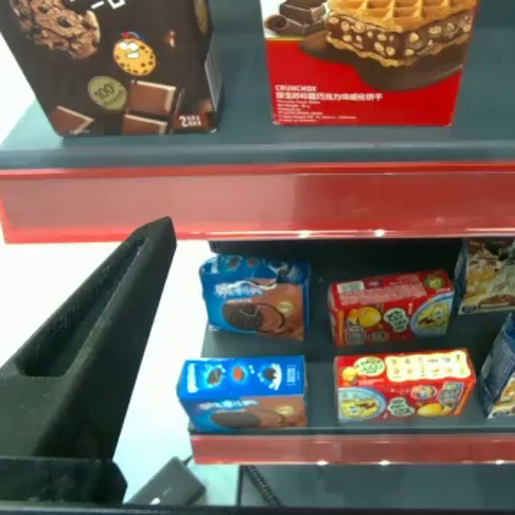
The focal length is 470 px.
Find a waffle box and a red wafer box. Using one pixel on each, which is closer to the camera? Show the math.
Waffle box: pixel (367, 56), depth ≈ 19.9 cm
Red wafer box: pixel (393, 384), depth ≈ 45.7 cm
Depths: 19.9 < 45.7
Answer: waffle box
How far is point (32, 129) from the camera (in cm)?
22.6
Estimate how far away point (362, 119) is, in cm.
22.3
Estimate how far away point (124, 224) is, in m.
0.231
